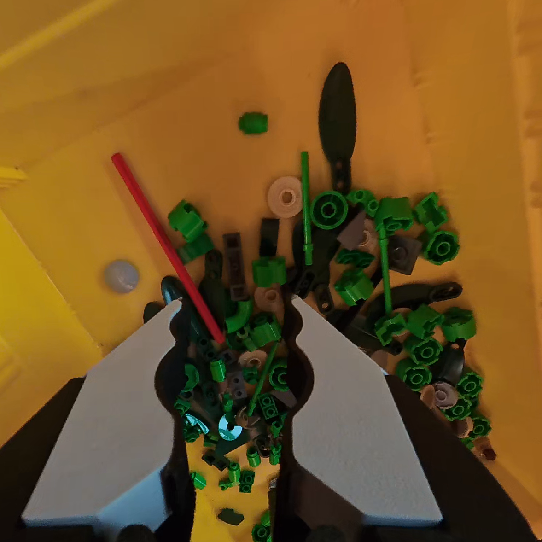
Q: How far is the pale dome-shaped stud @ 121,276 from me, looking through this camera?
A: Close to 17.2 centimetres.
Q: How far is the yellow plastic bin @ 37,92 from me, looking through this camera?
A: Close to 10.6 centimetres.
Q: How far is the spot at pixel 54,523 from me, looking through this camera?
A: Close to 5.3 centimetres.
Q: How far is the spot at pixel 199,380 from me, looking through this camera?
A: Close to 18.8 centimetres.
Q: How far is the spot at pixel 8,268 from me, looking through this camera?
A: Close to 14.8 centimetres.
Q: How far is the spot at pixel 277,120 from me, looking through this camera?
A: Close to 16.9 centimetres.
